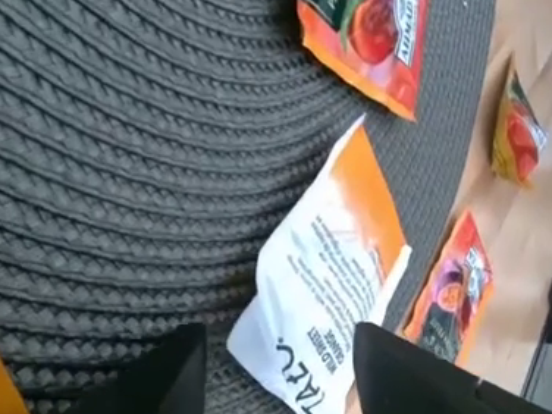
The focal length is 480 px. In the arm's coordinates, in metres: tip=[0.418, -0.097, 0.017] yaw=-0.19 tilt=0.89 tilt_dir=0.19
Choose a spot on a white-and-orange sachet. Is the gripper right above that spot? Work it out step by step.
White-and-orange sachet: pixel (331, 295)
Where the gripper would land: (259, 342)
Offset right in the image ≈ 0.026 m
Offset up in the image ≈ 0.009 m
Image right, in the arm's axes = (cos(yaw), sin(yaw)) = (cos(-0.19), sin(-0.19)) = (0.982, -0.189)
Image up, in the arm's axes = (-sin(yaw), cos(yaw)) = (0.189, 0.982)
Move = offset right × image right + offset up × image up = 0.026 × (0.982, -0.189) + 0.009 × (0.189, 0.982) = (0.027, 0.004) m
Goal = tip + move = (0.418, -0.097) + (0.027, 0.004) = (0.445, -0.093) m
Distance to move = √(0.027² + 0.004²) = 0.027 m
Lined up (within 0.02 m)? 0.027 ≥ 0.02, so no
